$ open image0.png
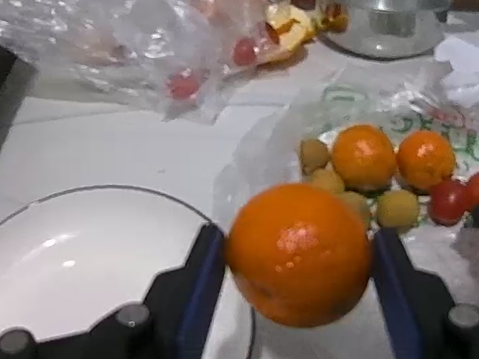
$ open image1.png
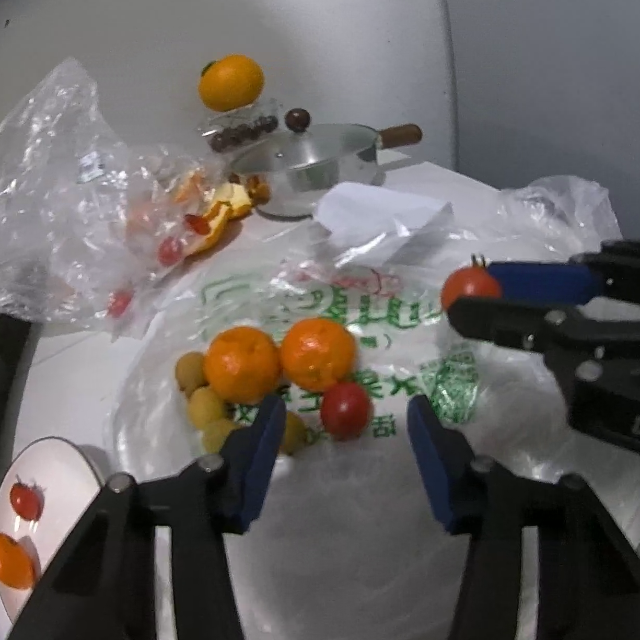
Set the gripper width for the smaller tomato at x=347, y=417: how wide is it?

The real width of the smaller tomato at x=347, y=417 is roughly 2.6 cm.

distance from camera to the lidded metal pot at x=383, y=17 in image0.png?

Along the camera's viewing axis, the lidded metal pot at x=383, y=17 in image0.png is 41.3 cm out.

